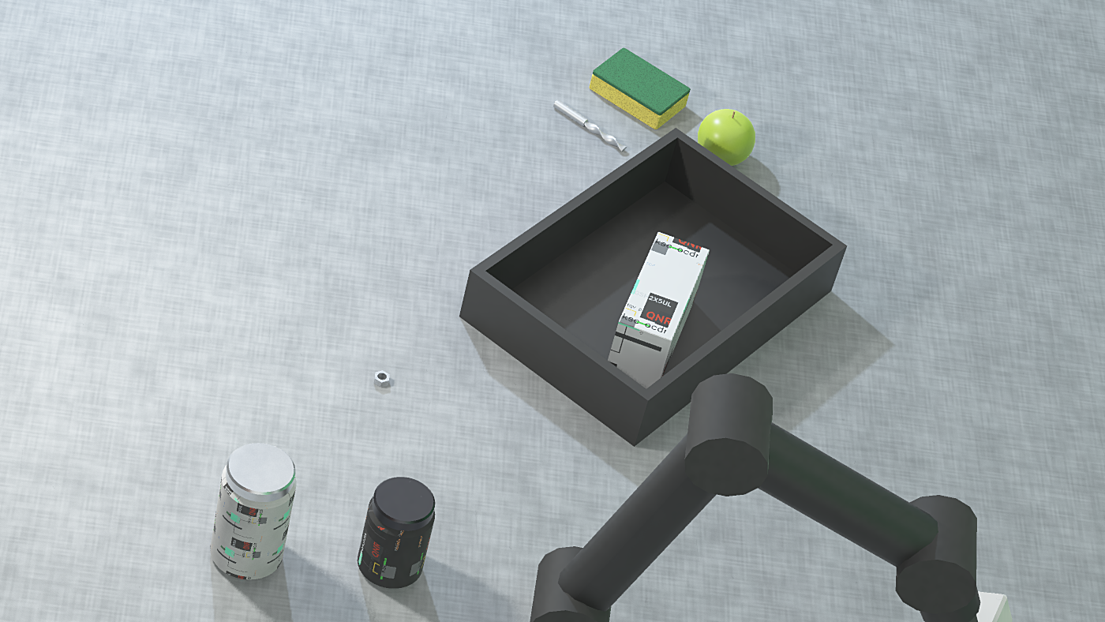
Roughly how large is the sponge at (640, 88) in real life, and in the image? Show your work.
Actual span ≈ 11.2 cm
Opposite edges: (601, 65), (677, 111)
Span in the image = √((677 − 601)² + (111 − 65)²) = 89 px
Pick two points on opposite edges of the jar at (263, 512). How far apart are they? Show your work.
Actual span ≈ 7.3 cm
Opposite edges: (217, 505), (290, 517)
Span in the image = √((290 − 217)² + (517 − 505)²) = 74 px
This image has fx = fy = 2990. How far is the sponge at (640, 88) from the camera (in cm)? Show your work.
Depth = focal length × actual span / span in the image = 2990 × 11.2 / 89 = 376.3 cm
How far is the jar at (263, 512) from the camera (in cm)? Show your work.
Depth = focal length × actual span / span in the image = 2990 × 7.3 / 74 = 295.0 cm
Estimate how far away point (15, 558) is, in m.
3.027
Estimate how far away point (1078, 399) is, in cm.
348.3
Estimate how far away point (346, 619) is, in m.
3.051
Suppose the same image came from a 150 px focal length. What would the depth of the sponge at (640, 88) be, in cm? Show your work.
Depth = focal length × actual span / span in the image = 150 × 11.2 / 89 = 18.9 cm
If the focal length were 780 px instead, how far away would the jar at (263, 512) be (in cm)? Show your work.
Depth = focal length × actual span / span in the image = 780 × 7.3 / 74 = 76.9 cm
